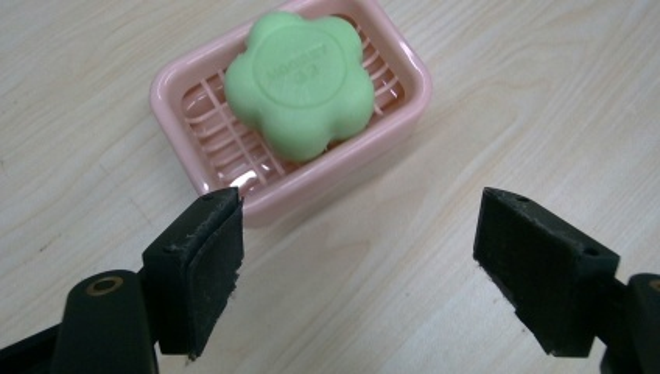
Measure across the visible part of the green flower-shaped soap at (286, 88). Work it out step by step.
Actual size ≈ 6.2 cm
Edges: (237, 116), (362, 46)
Apparent size = sqrt((362 - 237)^2 + (116 - 46)^2) = 143 px
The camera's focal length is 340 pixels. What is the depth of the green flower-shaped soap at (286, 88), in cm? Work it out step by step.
Distance = focal length * actual size / apparent size = 340 * 6.2 / 143 = 14.7 cm
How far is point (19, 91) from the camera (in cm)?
18.5
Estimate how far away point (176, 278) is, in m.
0.065
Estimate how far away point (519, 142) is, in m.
0.191
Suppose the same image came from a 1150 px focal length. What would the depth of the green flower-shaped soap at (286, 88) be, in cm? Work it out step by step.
Distance = focal length * actual size / apparent size = 1150 * 6.2 / 143 = 49.9 cm
